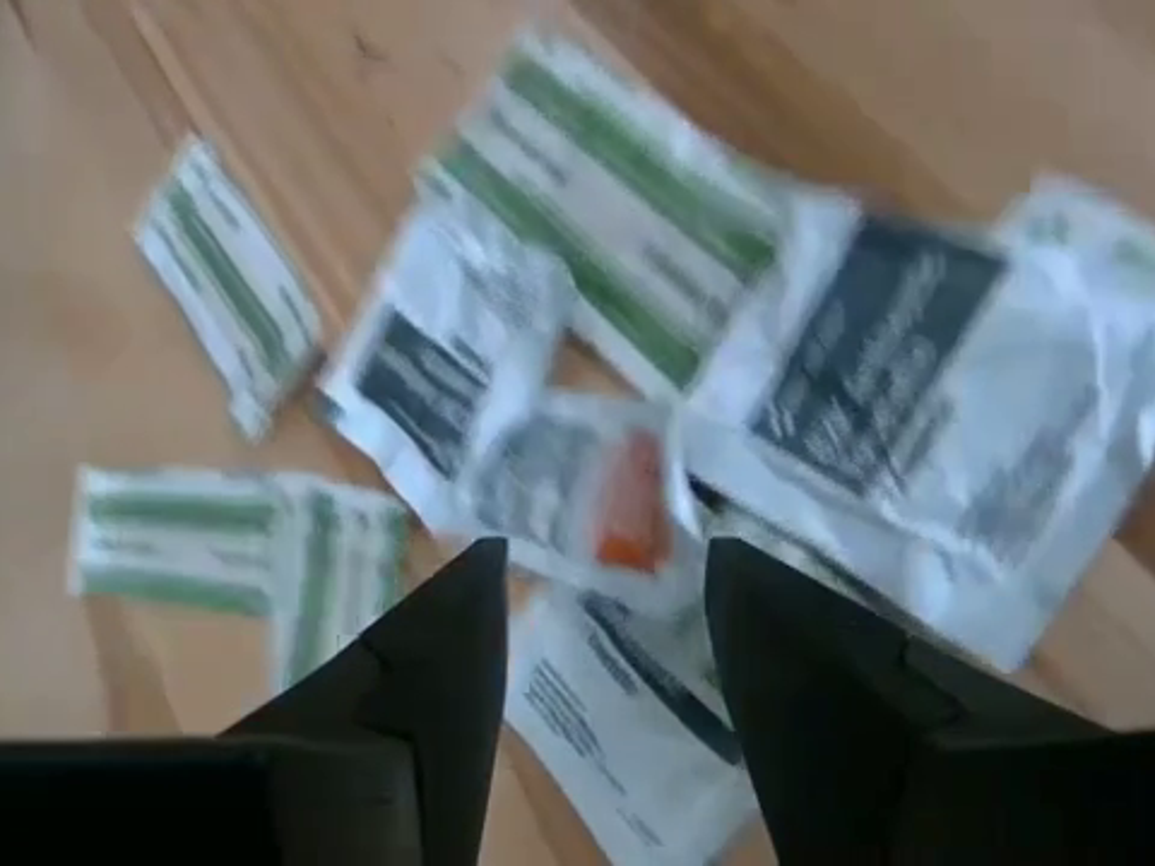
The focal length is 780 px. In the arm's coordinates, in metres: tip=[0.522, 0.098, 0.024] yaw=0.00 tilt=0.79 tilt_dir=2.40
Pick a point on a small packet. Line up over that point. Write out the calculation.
Small packet: pixel (573, 489)
Going straight down, the gripper lands at: (673, 562)
Gap right in the picture ~ -0.019 m
Gap up in the picture ~ 0.012 m
Picture right, in the arm's axes = (cos(yaw), sin(yaw)) = (cos(0.00), sin(0.00)) = (1.000, 0.000)
Picture up, in the arm's axes = (-sin(yaw), cos(yaw)) = (0.000, 1.000)
Move = gap right * picture right + gap up * picture up = -0.019 * (1.000, 0.000) + 0.012 * (0.000, 1.000) = (-0.019, 0.012) m
Target = tip + move = (0.522, 0.098) + (-0.019, 0.012) = (0.503, 0.110) m
Distance to move = sqrt((-0.019)**2 + 0.012**2) = 0.022 m
Lined up before moving (within 0.02 m)? 0.022 >= 0.02, so no
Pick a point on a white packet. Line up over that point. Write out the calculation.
White packet: pixel (205, 241)
Going straight down, the gripper lands at: (673, 562)
Gap right in the picture ~ -0.129 m
Gap up in the picture ~ 0.081 m
Picture right, in the arm's axes = (cos(yaw), sin(yaw)) = (cos(0.00), sin(0.00)) = (1.000, 0.000)
Picture up, in the arm's axes = (-sin(yaw), cos(yaw)) = (0.000, 1.000)
Move = gap right * picture right + gap up * picture up = -0.129 * (1.000, 0.000) + 0.081 * (0.000, 1.000) = (-0.129, 0.081) m
Target = tip + move = (0.522, 0.098) + (-0.129, 0.081) = (0.393, 0.179) m
Distance to move = sqrt((-0.129)**2 + 0.081**2) = 0.152 m
Lined up before moving (within 0.02 m)? 0.152 >= 0.02, so no
